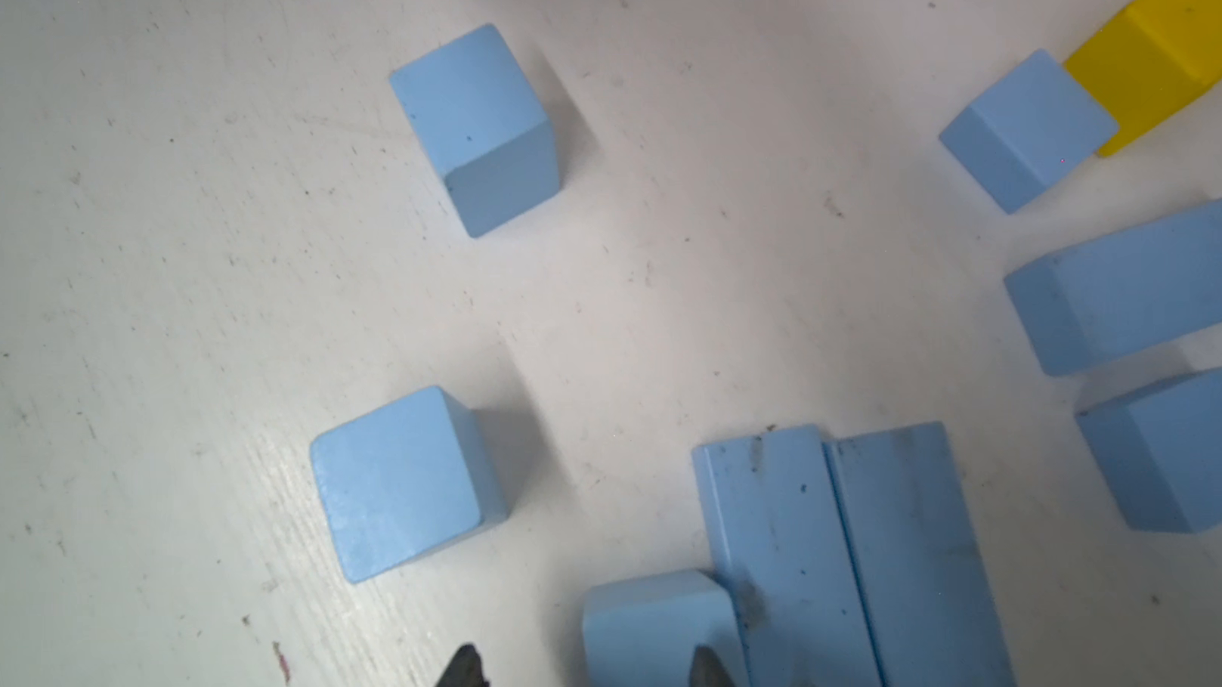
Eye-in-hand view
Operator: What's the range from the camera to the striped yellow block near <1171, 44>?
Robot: 5.1 in
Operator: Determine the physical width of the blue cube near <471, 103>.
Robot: 1.2 in
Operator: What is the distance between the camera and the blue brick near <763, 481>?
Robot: 4.8 in
